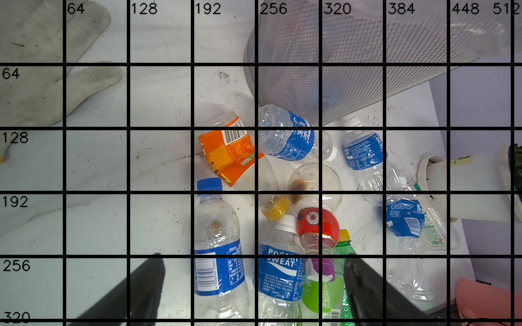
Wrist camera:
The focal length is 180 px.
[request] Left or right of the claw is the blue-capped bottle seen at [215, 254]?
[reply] Left
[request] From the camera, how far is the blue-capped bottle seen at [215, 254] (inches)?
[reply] 7.4 inches
